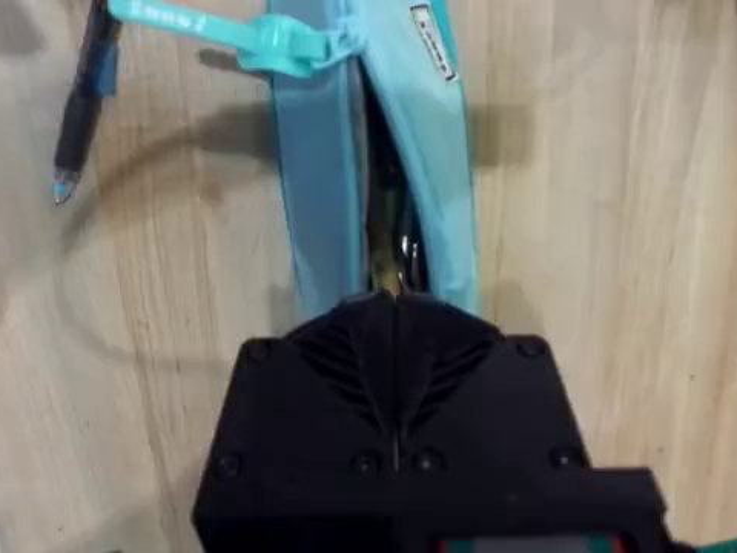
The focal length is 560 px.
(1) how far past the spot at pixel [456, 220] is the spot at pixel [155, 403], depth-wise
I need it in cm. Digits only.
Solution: 9.3
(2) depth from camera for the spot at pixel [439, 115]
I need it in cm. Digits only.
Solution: 21.7
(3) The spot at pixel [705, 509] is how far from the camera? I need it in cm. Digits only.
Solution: 37.9
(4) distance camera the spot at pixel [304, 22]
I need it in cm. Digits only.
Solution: 18.3
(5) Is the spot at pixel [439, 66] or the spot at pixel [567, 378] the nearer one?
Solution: spot at pixel [439, 66]
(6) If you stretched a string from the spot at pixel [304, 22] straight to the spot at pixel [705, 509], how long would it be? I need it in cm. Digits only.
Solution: 40.2
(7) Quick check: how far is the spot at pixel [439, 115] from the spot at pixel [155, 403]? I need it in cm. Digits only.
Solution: 21.6
